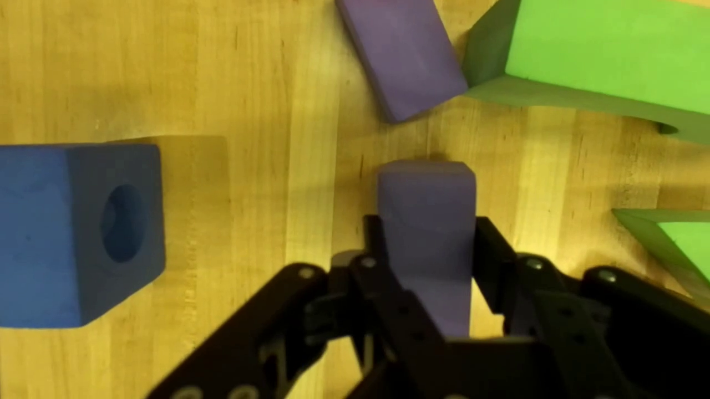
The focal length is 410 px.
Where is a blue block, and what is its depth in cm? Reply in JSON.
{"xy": [33, 232], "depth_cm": 16.2}
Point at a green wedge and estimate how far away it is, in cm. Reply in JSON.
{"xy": [688, 244], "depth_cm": 20.8}
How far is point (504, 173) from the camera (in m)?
0.238
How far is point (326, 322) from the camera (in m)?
0.116
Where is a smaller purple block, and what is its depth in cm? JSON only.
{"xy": [408, 56], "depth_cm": 19.2}
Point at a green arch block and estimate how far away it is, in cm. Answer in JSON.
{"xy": [609, 50], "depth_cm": 15.2}
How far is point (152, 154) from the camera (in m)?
0.225
